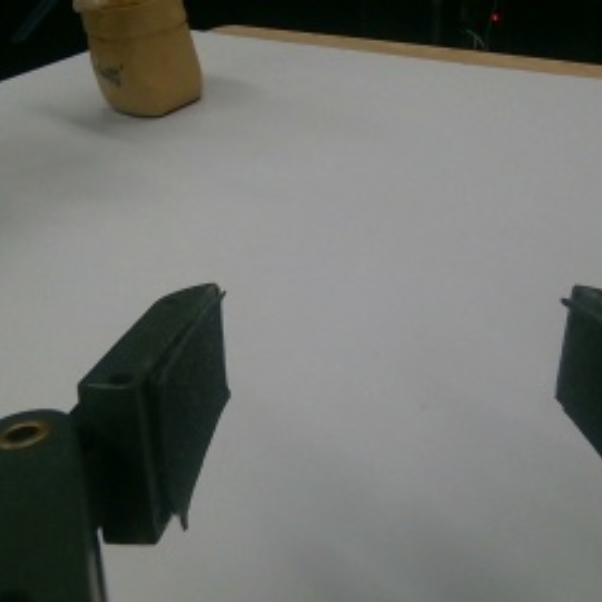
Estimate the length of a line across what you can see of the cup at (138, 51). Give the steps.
Actual span ≈ 7.4 cm
Endpoints: (94, 64), (191, 38)
Span in pixels = sqrt((191 - 94)^2 + (64 - 38)^2) = 100 px
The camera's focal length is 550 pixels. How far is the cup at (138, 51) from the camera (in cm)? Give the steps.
Distance from the camera = focal length * actual span / span in pixels = 550 * 7.4 / 100 = 40.7 cm
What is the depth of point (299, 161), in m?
0.334
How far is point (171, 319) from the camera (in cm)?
8.7
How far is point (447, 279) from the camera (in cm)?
23.4
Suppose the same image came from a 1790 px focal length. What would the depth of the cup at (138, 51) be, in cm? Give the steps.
Distance from the camera = focal length * actual span / span in pixels = 1790 * 7.4 / 100 = 132.5 cm
